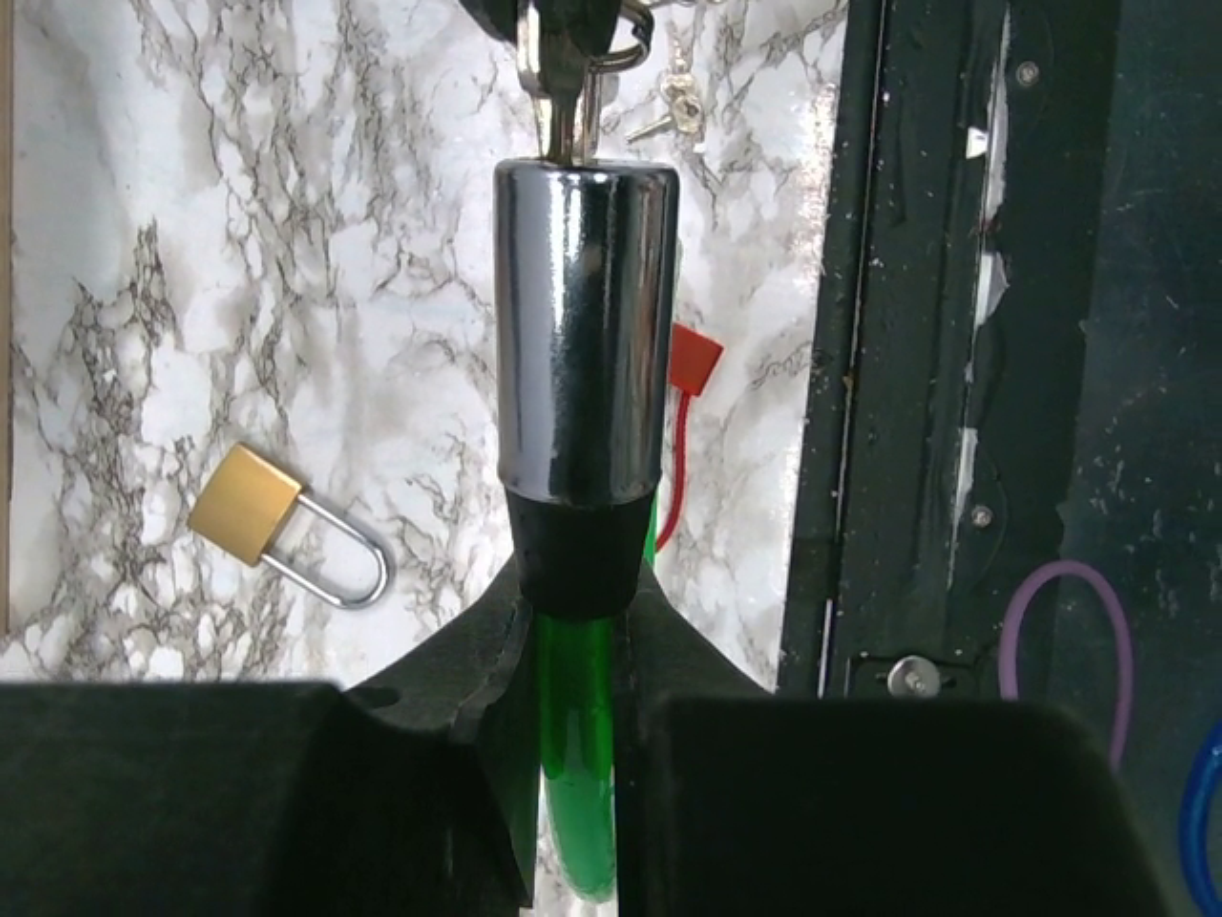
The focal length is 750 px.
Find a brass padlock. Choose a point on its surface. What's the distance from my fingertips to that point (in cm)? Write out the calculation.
Where the fingertips would meet: pixel (584, 562), depth ≈ 14.9 cm
Brass padlock: pixel (249, 501), depth ≈ 41.6 cm
Forward = object depth - fingertip depth = 41.6 - 14.9 = 26.7 cm
Right of the fingertips ≈ -19.9 cm
Down from the fingertips ≈ 0.0 cm
Straight-line distance = √(forward² + right² + down²) = √(26.7² + (-19.9)² + 0.0²) = 33.3 cm
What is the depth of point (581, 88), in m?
0.081
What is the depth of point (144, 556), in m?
0.435
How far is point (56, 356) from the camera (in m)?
0.427
